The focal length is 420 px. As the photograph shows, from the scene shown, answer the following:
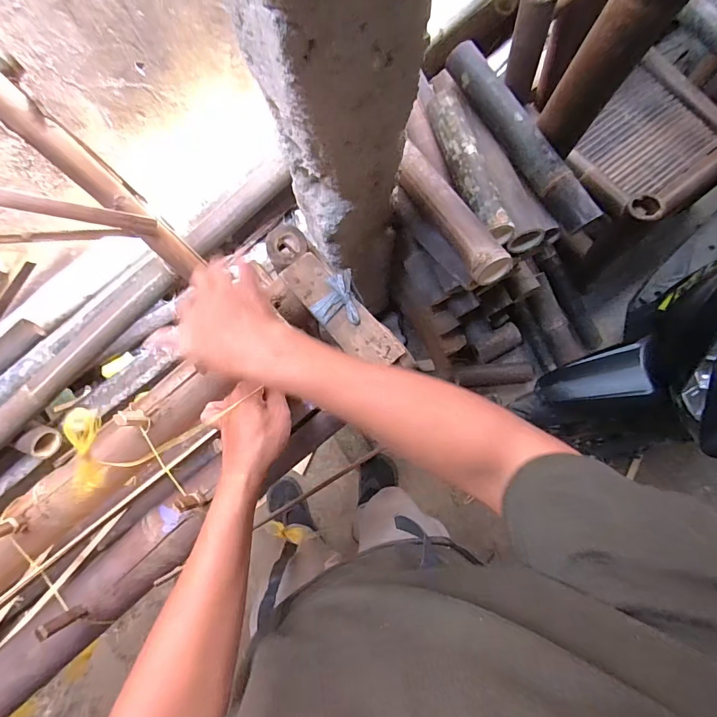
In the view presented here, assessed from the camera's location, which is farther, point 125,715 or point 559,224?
point 559,224

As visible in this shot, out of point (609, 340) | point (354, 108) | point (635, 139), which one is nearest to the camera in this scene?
point (354, 108)

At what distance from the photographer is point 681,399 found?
31.52 inches

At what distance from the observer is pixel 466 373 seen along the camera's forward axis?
1.395 meters

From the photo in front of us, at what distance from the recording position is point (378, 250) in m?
0.920

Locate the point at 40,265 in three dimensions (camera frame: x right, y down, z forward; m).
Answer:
(-0.976, -0.284, 1.296)

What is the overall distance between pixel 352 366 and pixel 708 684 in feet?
0.891

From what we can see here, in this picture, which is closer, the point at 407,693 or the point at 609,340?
the point at 407,693

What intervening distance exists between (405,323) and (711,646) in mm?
1325

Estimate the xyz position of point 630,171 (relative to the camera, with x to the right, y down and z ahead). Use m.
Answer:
(0.786, -0.539, 1.218)

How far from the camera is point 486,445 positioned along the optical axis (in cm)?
32.3

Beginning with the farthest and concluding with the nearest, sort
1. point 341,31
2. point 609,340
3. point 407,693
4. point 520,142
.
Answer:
point 609,340, point 520,142, point 341,31, point 407,693

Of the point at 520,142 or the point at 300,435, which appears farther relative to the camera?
the point at 520,142

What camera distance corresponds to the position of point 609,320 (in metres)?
1.494

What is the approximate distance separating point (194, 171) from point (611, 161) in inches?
46.73

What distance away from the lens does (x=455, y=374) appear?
4.538 ft

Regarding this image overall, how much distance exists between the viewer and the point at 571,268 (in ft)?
4.323

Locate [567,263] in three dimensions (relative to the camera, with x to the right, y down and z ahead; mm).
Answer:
(652, -298, 1320)

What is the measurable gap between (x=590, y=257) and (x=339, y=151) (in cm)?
100.6

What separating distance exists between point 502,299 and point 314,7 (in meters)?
0.841

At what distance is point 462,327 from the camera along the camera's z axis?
111.5cm

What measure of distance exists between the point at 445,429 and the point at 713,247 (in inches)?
50.36

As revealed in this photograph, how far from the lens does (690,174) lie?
1.190 m
